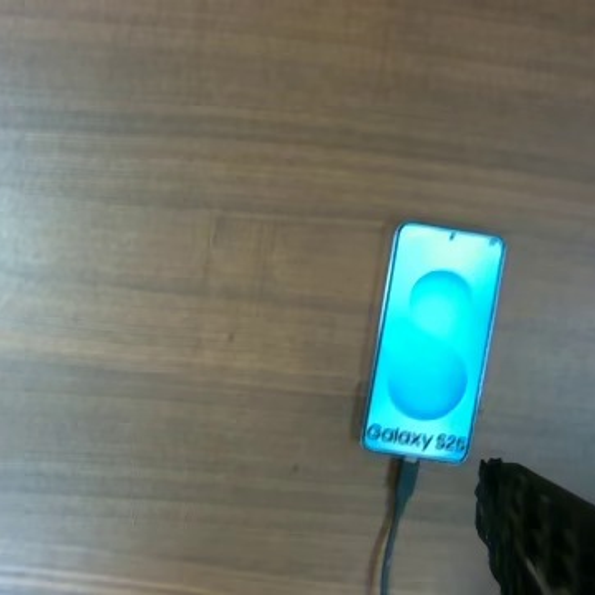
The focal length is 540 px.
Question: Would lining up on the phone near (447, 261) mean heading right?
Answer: yes

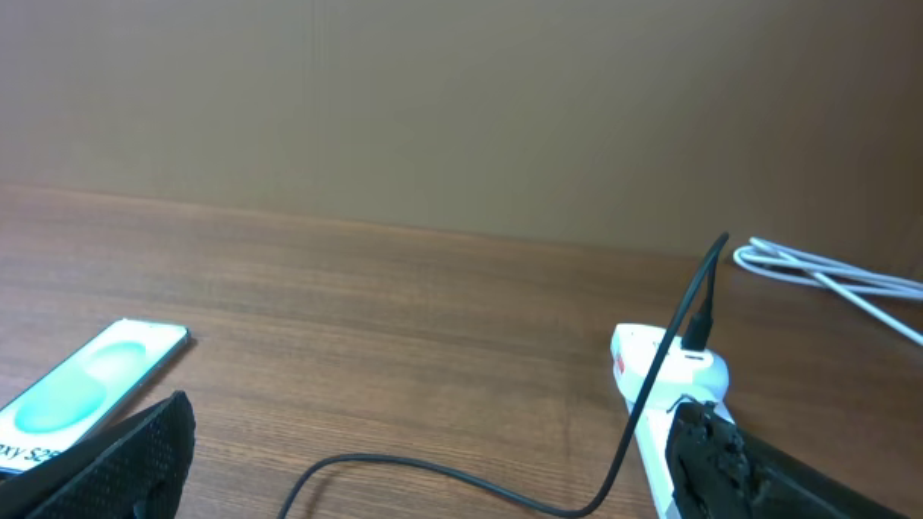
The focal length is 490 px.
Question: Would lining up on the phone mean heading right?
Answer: no

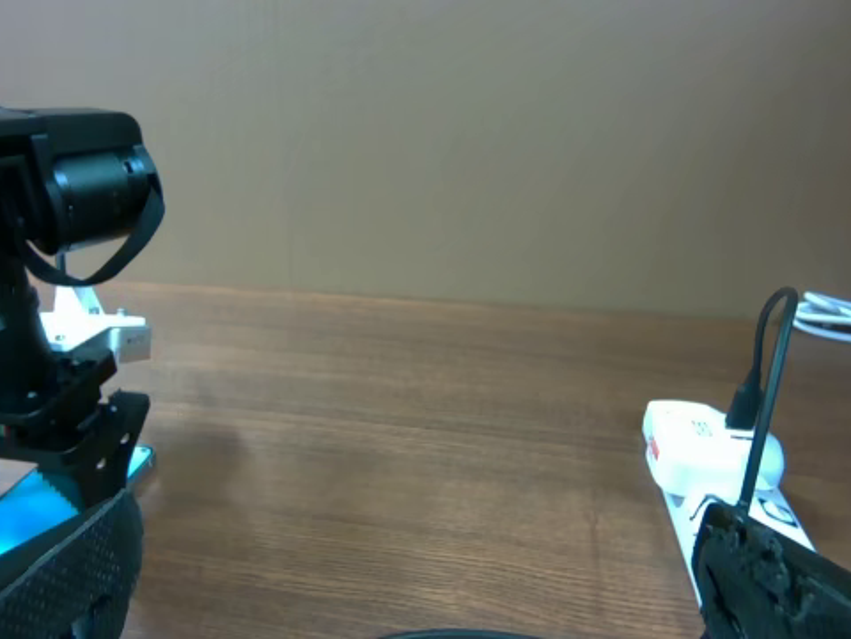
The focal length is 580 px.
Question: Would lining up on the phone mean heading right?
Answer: no

